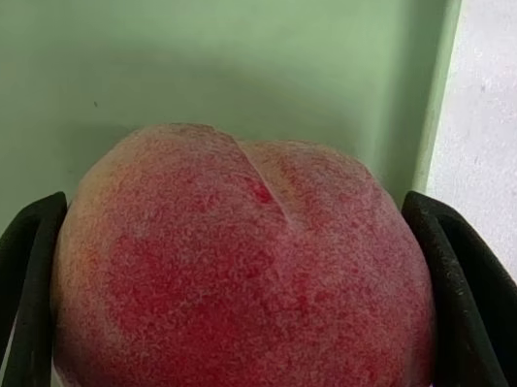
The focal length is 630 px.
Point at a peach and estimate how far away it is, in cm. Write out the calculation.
Position in the image: (242, 280)
Endpoints: (53, 293), (432, 356)
Size in the image = √((432 - 53)² + (356 - 293)²) = 384 px
Actual size ≈ 6.3 cm
Distance = focal length × actual size / size in the image = 630 × 6.3 / 384 = 10.3 cm
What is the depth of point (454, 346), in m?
0.101
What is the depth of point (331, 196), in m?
0.104
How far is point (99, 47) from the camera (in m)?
0.143
